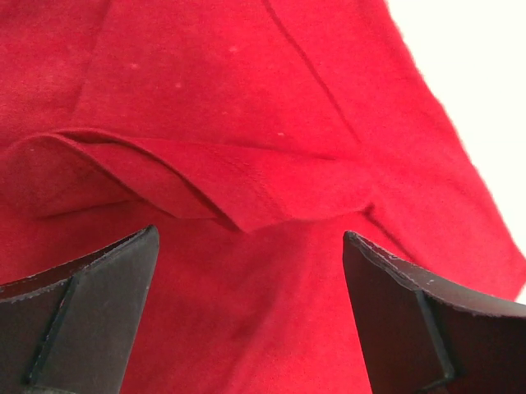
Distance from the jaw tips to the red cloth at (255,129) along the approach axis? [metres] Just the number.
0.063

